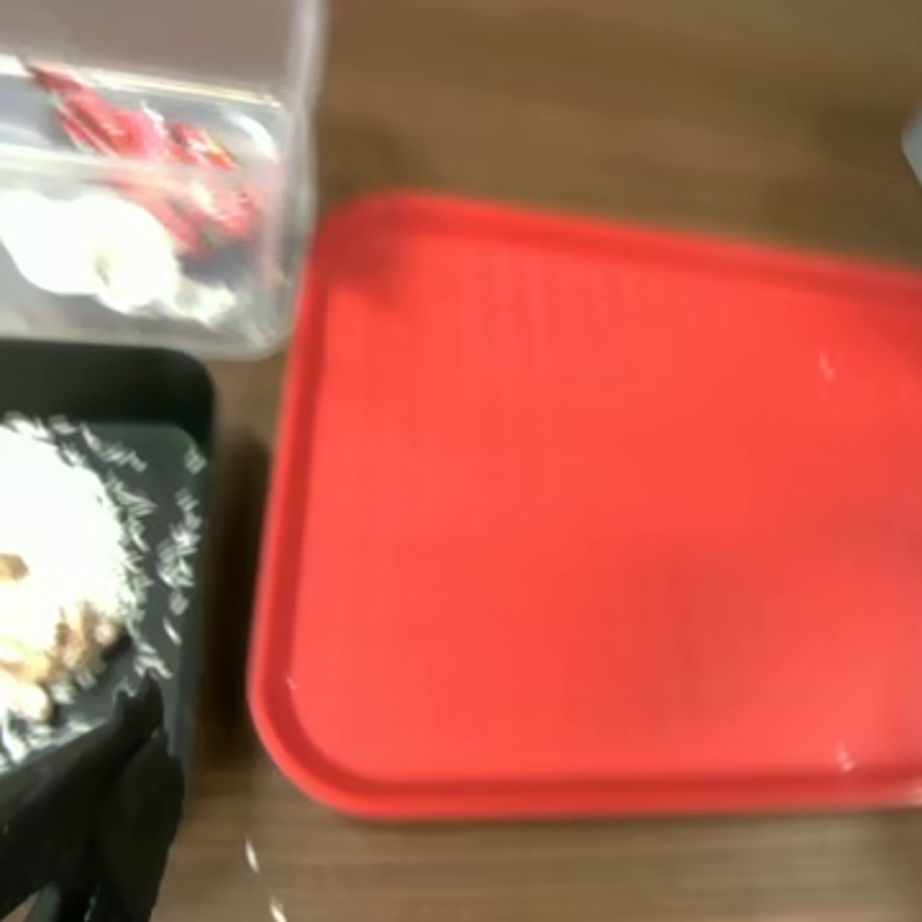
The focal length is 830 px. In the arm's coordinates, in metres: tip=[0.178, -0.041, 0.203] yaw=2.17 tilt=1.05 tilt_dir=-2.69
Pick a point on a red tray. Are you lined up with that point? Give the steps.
Red tray: pixel (690, 551)
Going straight down, the gripper lands at: (407, 913)
Error right in the image ≈ 0.108 m
Error up in the image ≈ 0.146 m
Image right, in the arm's axes = (cos(yaw), sin(yaw)) = (cos(2.17), sin(2.17)) = (-0.564, 0.826)
Image up, in the arm's axes = (-sin(yaw), cos(yaw)) = (-0.826, -0.564)
Move = error right * image right + error up * image up = 0.108 * (-0.564, 0.826) + 0.146 * (-0.826, -0.564) = (-0.182, 0.007) m
New position = tip + move = (0.178, -0.041) + (-0.182, 0.007) = (-0.004, -0.034) m
Length of the move = sqrt((-0.182)^2 + 0.007^2) = 0.182 m
Lined up (within 0.02 m)? 0.182 >= 0.02, so no
